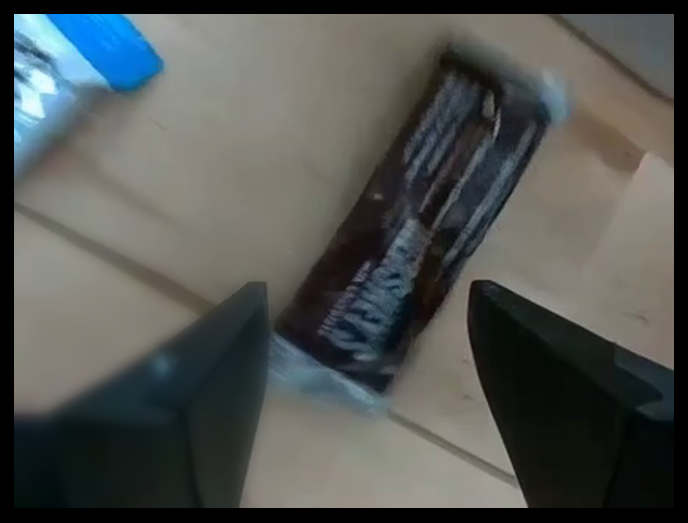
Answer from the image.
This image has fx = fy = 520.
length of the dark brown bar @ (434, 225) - 87 mm
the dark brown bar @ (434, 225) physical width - 28 mm
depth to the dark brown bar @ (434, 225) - 110 mm
